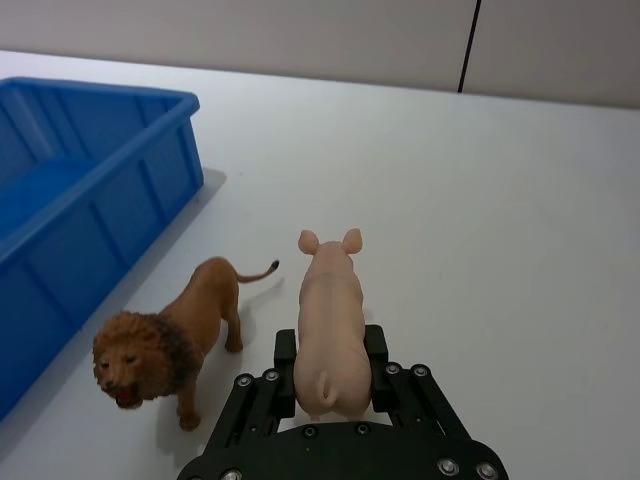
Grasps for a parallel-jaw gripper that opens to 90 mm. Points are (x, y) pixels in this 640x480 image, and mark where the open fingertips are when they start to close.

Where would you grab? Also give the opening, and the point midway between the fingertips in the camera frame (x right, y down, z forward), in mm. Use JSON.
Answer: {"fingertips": [[135, 301], [260, 352]], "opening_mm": 67, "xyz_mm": [-54, 37, 170]}

